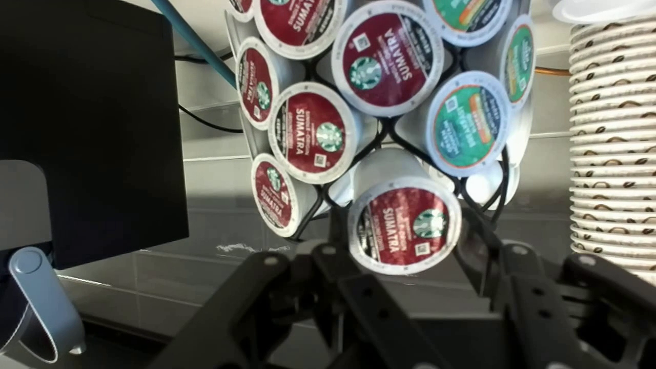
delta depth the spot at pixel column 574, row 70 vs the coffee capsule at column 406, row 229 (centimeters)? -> 19.6
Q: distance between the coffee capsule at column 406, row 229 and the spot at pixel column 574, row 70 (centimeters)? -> 30.5
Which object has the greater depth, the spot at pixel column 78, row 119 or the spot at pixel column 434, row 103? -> spot at pixel column 78, row 119
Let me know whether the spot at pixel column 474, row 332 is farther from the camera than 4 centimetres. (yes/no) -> Yes.
